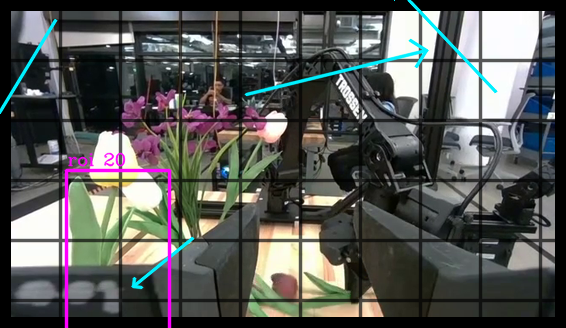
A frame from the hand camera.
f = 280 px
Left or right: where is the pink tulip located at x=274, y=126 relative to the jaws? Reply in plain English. Left!
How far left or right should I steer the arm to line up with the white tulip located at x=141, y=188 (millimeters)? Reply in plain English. 166 millimetres left, approximately.
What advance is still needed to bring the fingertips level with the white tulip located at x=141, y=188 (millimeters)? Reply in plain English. 173 millimetres or so.
